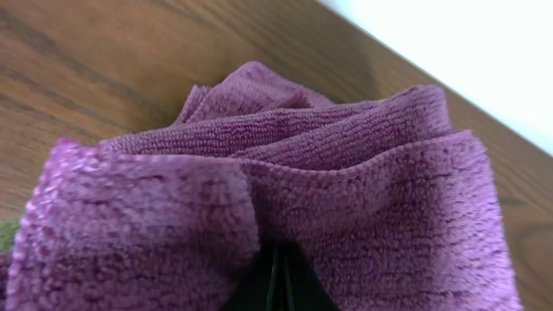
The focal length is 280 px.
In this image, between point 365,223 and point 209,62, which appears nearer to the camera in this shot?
point 365,223

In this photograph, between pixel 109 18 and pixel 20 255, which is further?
pixel 109 18

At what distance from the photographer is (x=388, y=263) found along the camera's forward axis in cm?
9.4

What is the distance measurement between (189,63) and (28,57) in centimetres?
8.2

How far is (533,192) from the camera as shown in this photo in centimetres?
28.8

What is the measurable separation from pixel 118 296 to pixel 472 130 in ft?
0.995

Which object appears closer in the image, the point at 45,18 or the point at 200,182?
the point at 200,182

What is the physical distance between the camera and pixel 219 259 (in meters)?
0.086

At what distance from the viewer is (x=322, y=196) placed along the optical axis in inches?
3.54

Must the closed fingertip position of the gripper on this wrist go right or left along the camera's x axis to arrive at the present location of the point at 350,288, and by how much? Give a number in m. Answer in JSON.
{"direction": "right", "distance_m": 0.025}

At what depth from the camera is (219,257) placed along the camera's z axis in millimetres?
86

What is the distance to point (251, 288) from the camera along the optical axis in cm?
6.3

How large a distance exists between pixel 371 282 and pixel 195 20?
17.9 cm

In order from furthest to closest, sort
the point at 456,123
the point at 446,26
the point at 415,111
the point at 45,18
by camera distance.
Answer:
the point at 456,123 → the point at 446,26 → the point at 45,18 → the point at 415,111

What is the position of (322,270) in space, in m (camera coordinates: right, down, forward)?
(0.015, 0.038, 0.093)

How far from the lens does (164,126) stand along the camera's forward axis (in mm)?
168

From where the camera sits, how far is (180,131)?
11.3 centimetres

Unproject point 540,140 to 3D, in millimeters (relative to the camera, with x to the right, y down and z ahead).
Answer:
(291, -17, 308)

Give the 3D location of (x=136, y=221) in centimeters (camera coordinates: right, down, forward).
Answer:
(-4.2, 1.9, 8.3)

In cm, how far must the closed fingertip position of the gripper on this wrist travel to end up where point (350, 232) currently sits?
2.7

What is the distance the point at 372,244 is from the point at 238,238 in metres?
0.046

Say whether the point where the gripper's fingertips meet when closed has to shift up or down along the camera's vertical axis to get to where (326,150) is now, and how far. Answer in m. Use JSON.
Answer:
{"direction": "up", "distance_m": 0.036}

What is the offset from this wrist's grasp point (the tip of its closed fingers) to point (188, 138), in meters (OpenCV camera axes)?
(-0.035, -0.041, 0.017)

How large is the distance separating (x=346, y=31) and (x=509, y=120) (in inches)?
8.51

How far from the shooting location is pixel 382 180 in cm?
9.5

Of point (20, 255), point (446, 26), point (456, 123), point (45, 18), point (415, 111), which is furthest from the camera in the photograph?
point (456, 123)

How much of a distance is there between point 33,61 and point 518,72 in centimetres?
36.9
